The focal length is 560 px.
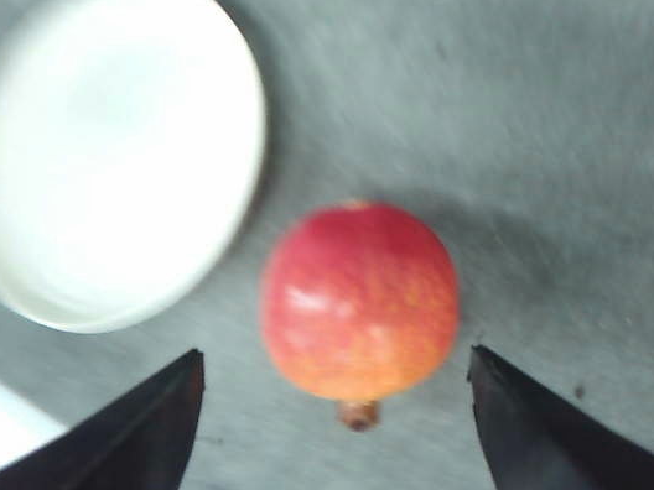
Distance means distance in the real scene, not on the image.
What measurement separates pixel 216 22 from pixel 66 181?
136 mm

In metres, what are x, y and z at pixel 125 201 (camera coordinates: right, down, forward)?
(-0.116, -0.026, 0.327)

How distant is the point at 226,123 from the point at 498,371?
0.232 metres

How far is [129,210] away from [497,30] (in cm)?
21.9

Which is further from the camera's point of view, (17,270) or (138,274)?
(17,270)

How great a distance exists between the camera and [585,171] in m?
0.235

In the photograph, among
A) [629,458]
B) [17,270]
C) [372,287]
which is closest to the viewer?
[629,458]

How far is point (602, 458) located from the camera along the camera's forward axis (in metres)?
0.080

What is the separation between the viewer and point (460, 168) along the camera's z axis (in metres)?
0.255

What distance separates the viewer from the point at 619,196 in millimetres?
228

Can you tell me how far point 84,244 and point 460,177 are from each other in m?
0.220

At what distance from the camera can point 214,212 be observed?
299mm

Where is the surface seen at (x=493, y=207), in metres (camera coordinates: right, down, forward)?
(0.074, -0.017, 0.247)

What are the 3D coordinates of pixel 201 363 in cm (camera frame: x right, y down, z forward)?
(-2.8, 2.6, 12.5)

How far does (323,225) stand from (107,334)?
0.578 ft

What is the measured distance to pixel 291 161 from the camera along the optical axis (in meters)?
0.290

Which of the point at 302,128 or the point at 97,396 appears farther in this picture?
the point at 97,396

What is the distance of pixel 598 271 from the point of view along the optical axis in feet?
0.745

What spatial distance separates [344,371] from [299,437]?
90 millimetres

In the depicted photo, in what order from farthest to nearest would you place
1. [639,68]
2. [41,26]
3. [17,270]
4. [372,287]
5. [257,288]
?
[41,26] → [17,270] → [257,288] → [639,68] → [372,287]

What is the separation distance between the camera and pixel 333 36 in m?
0.291

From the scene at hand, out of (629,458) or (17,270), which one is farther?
(17,270)

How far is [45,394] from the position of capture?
1.086ft
